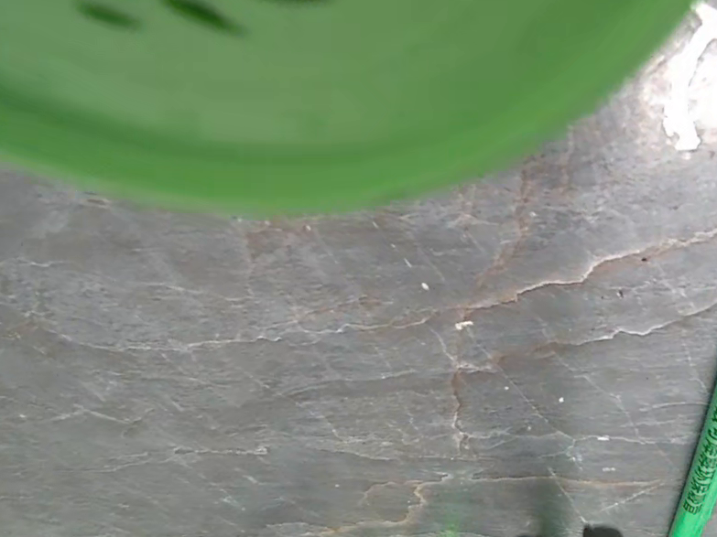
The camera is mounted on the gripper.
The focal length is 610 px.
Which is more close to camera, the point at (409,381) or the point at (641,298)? point at (641,298)
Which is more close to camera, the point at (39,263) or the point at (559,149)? point at (559,149)
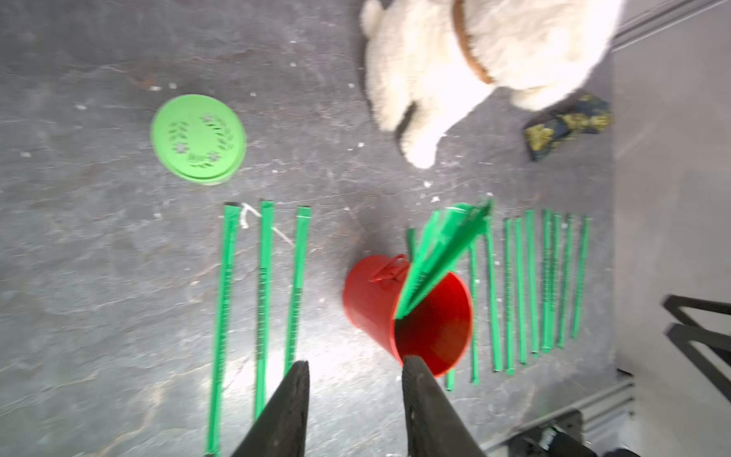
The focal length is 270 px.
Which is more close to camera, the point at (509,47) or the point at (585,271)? point at (509,47)
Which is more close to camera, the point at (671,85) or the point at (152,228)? point at (152,228)
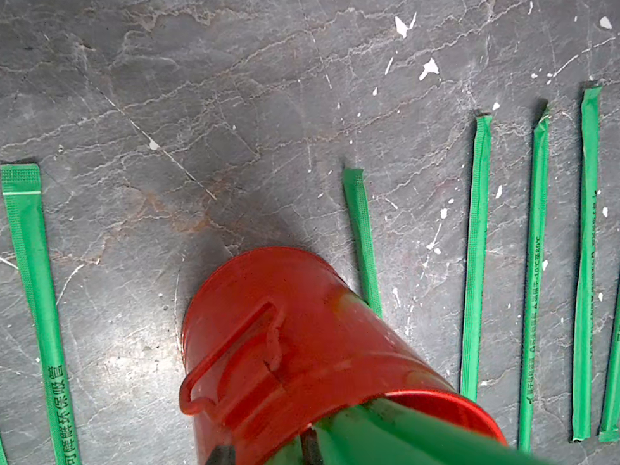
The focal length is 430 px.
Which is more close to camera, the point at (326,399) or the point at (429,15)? point at (326,399)
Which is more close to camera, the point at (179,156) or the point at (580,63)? point at (179,156)
